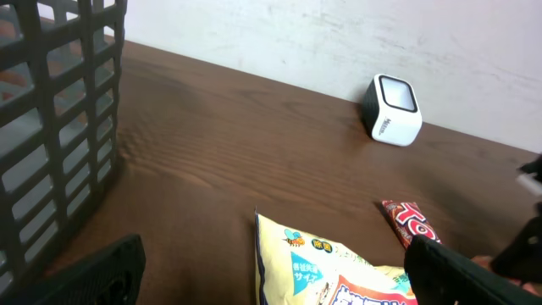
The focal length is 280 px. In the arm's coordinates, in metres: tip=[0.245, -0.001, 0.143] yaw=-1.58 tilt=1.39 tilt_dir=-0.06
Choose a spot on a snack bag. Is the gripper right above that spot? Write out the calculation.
Snack bag: at (311, 271)
Going straight down, the gripper lands: below the image
Offset right in the image ≈ 0.056 m
Offset up in the image ≈ 0.053 m
Image right, in the arm's axes = (cos(yaw), sin(yaw)) = (cos(-1.58), sin(-1.58)) = (-0.009, -1.000)
Image up, in the arm's axes = (-sin(yaw), cos(yaw)) = (1.000, -0.009)
Move = offset right * image right + offset up * image up = 0.056 * (-0.009, -1.000) + 0.053 * (1.000, -0.009) = (0.052, -0.056) m
New position = tip + move = (0.245, -0.001) + (0.052, -0.056) = (0.297, -0.057) m
Length of the move = sqrt(0.052^2 + (-0.056)^2) = 0.076 m
Lined up (within 0.02 m)? 0.076 >= 0.02, so no
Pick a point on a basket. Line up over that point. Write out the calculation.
Basket: at (46, 97)
Going straight down, the gripper lands: below the image
Offset right in the image ≈ -0.112 m
Offset up in the image ≈ 0.064 m
Image right, in the arm's axes = (cos(yaw), sin(yaw)) = (cos(-1.58), sin(-1.58)) = (-0.009, -1.000)
Image up, in the arm's axes = (-sin(yaw), cos(yaw)) = (1.000, -0.009)
Move = offset right * image right + offset up * image up = -0.112 * (-0.009, -1.000) + 0.064 * (1.000, -0.009) = (0.065, 0.111) m
New position = tip + move = (0.245, -0.001) + (0.065, 0.111) = (0.310, 0.110) m
Length of the move = sqrt(0.065^2 + 0.111^2) = 0.129 m
Lined up to begin with (within 0.02 m)? 0.129 >= 0.02, so no
